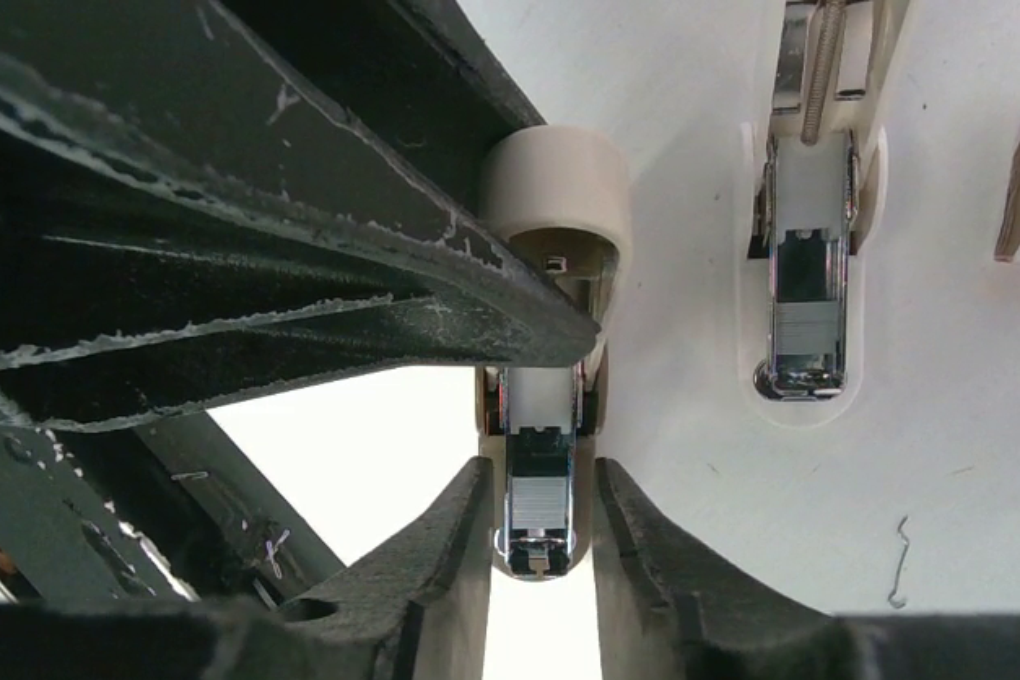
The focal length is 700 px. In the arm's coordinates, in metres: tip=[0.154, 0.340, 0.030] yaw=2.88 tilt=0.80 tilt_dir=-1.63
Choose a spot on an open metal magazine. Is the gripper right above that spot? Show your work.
Open metal magazine: at (540, 488)
Going straight down, the gripper lands at: (542, 471)
Gap right in the image ≈ 0.002 m
Gap up in the image ≈ -0.003 m
Image right, in the arm's axes = (cos(yaw), sin(yaw)) = (cos(2.88), sin(2.88)) = (-0.966, 0.259)
Image up, in the arm's axes = (-sin(yaw), cos(yaw)) = (-0.259, -0.966)
Move = gap right × image right + gap up × image up = 0.002 × (-0.966, 0.259) + (-0.003) × (-0.259, -0.966) = (-0.001, 0.003) m
Goal = tip + move = (0.154, 0.340) + (-0.001, 0.003) = (0.153, 0.343) m
Length of the move = √((-0.001)² + 0.003²) = 0.003 m
Lined up (within 0.02 m)? 0.003 < 0.02, so yes
